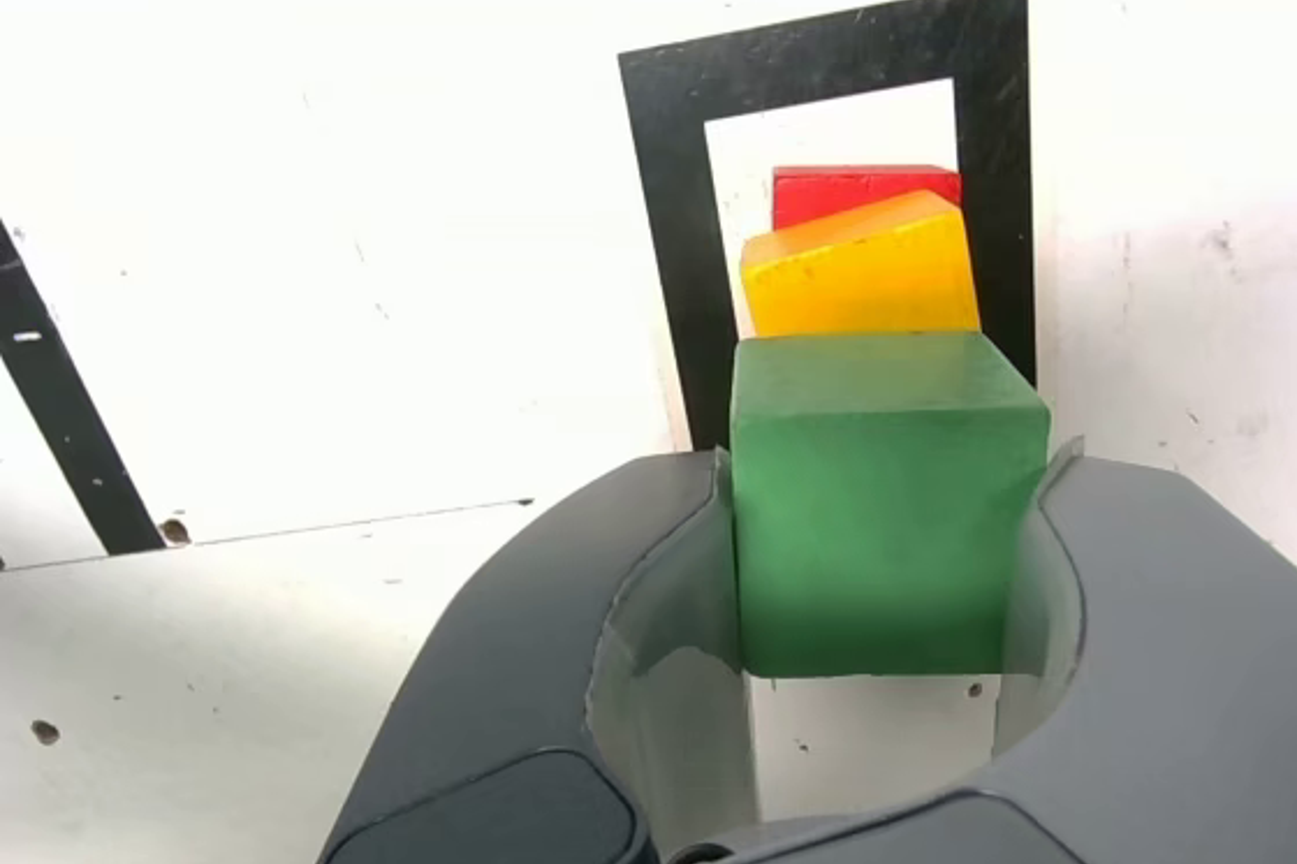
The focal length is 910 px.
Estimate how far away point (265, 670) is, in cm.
29.9
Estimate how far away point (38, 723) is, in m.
0.31
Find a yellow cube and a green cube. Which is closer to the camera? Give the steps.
Yellow cube: pixel (872, 267), depth ~ 15.7 cm
Green cube: pixel (939, 452), depth ~ 10.7 cm
Comparison: 10.7 < 15.7
Closer: green cube
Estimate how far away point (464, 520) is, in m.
0.27
